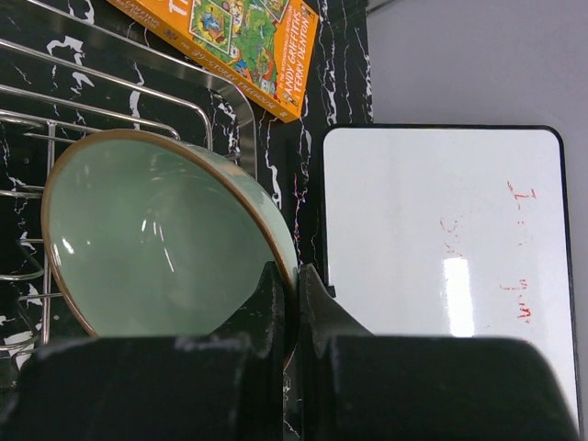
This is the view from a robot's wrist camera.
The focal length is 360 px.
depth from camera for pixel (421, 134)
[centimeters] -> 40.6 centimetres
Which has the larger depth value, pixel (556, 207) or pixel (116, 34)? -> pixel (556, 207)
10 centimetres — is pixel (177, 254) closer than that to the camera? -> no
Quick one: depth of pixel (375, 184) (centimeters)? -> 39.5 centimetres
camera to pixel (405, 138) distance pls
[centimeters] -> 40.3 centimetres
